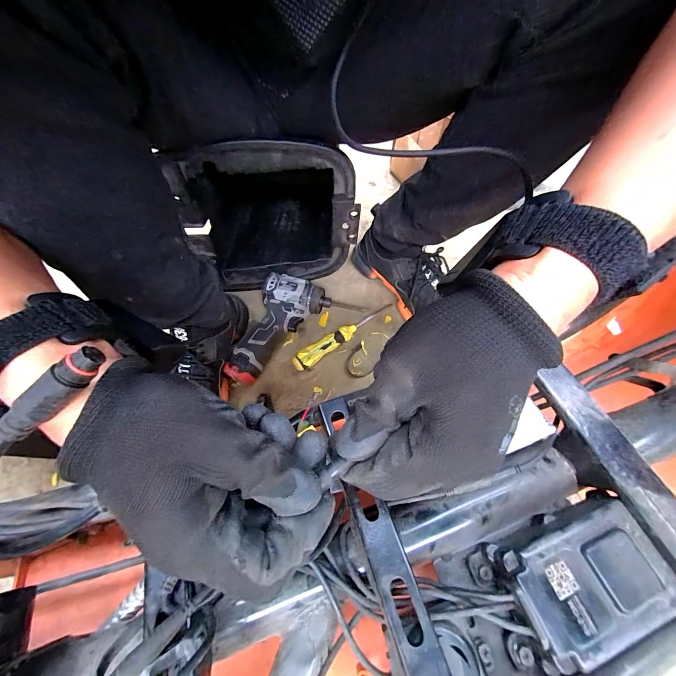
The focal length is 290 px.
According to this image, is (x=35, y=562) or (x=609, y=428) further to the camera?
(x=35, y=562)

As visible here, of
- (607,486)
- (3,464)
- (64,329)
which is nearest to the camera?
(64,329)

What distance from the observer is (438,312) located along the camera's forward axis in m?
0.14

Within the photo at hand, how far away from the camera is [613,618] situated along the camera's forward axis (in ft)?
0.55

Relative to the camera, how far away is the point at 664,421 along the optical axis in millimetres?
208

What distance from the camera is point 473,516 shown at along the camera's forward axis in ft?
0.68

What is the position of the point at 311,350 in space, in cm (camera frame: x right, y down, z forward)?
(-4.2, 2.1, 47.8)

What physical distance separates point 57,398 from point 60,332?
46 millimetres

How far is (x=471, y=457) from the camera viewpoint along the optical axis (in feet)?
0.41

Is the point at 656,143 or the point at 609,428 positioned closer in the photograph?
the point at 656,143

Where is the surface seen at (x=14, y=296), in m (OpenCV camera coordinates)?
(-0.175, -0.023, 0.159)

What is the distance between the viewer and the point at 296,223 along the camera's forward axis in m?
0.60

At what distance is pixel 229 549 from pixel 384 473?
0.07m

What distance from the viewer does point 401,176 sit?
698mm

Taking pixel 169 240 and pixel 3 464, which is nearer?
pixel 169 240

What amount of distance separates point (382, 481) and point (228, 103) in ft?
1.34

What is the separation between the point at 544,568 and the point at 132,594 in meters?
0.26

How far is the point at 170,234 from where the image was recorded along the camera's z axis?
273 millimetres

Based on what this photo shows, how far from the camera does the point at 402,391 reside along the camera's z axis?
13.8 centimetres

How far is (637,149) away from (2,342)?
27.9cm

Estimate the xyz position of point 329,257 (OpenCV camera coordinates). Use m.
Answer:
(-0.016, -0.150, 0.548)

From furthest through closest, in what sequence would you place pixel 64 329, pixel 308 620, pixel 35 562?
pixel 35 562 → pixel 308 620 → pixel 64 329

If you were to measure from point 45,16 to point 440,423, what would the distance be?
332 millimetres
